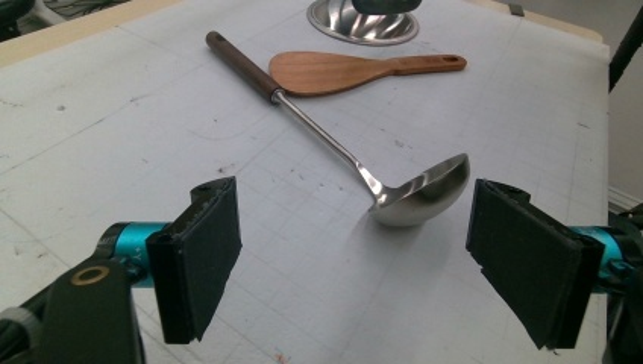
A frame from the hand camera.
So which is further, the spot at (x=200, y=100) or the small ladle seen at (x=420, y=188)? The spot at (x=200, y=100) is more distant.
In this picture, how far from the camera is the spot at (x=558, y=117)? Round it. Around 13 inches.
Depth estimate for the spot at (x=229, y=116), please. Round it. 11 inches from the camera.
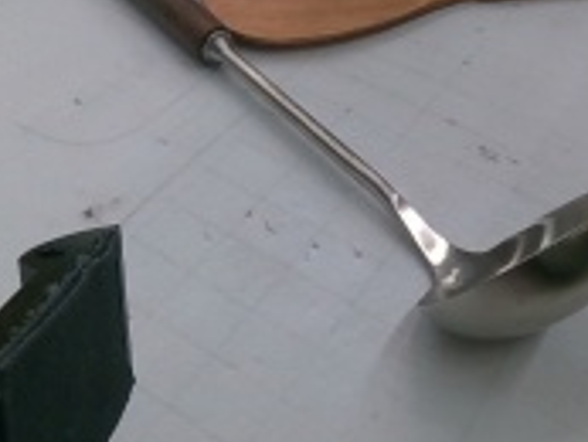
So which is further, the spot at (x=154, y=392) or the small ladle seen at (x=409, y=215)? The small ladle seen at (x=409, y=215) is more distant.
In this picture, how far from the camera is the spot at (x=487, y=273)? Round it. Around 8 inches.
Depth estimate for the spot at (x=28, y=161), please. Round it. 10 inches from the camera.
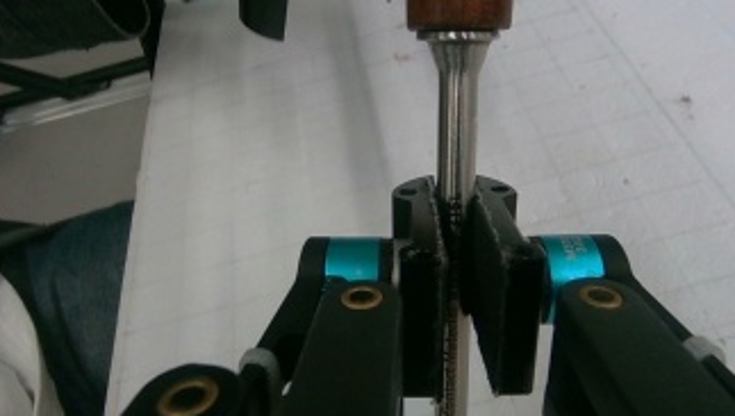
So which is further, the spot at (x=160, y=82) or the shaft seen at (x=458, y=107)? The spot at (x=160, y=82) is more distant.
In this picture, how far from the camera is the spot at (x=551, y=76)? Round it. Around 9 inches.
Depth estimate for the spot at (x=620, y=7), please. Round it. 10 inches from the camera.
